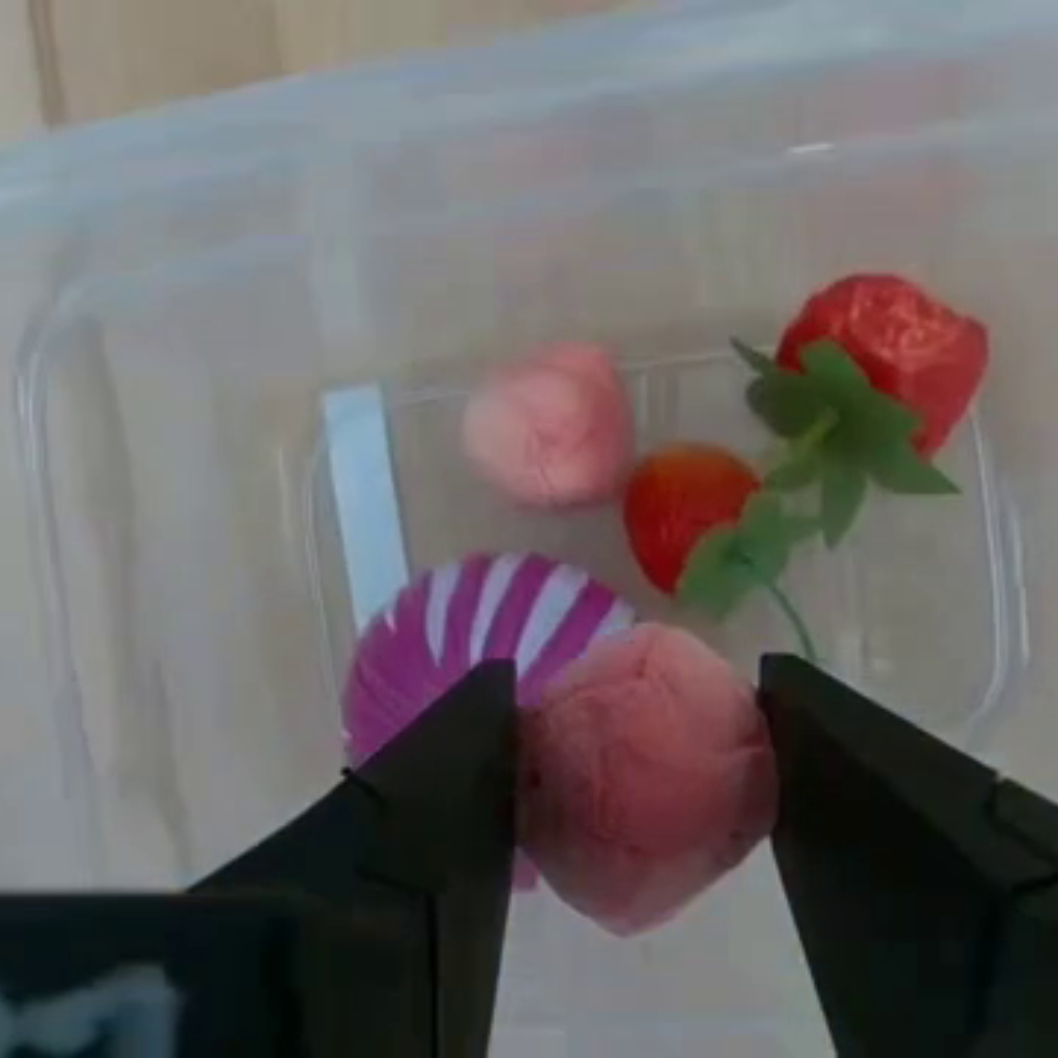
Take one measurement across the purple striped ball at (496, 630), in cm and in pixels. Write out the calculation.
True span ≈ 4.4 cm
Edges: (347, 683), (611, 591)
Span in pixels = √((611 − 347)² + (683 − 591)²) = 280 px
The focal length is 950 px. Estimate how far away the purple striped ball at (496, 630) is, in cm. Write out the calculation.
Distance = focal length × true span ÷ span in pixels = 950 × 4.4 ÷ 280 = 14.9 cm
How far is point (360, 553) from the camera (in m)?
0.19
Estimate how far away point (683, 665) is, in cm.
9.8
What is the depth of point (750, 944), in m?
0.18
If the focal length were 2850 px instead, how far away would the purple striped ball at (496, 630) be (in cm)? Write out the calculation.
Distance = focal length × true span ÷ span in pixels = 2850 × 4.4 ÷ 280 = 44.8 cm
